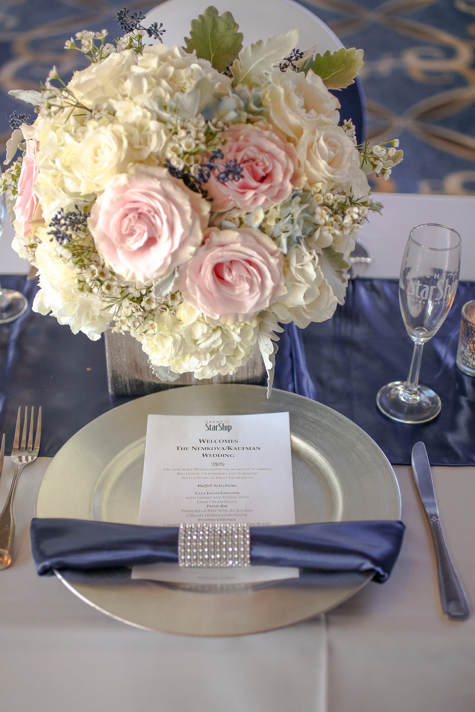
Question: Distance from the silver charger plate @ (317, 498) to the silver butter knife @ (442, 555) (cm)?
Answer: 12.1

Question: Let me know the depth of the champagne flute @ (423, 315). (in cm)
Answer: 86.6

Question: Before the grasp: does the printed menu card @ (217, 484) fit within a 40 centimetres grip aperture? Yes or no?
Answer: Yes.

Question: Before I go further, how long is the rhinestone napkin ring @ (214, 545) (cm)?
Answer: 6.0

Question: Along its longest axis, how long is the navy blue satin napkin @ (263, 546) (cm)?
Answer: 30.7

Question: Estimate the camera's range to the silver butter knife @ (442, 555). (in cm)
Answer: 74.3

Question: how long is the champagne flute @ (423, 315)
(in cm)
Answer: 20.6

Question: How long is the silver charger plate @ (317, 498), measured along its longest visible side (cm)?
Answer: 33.2

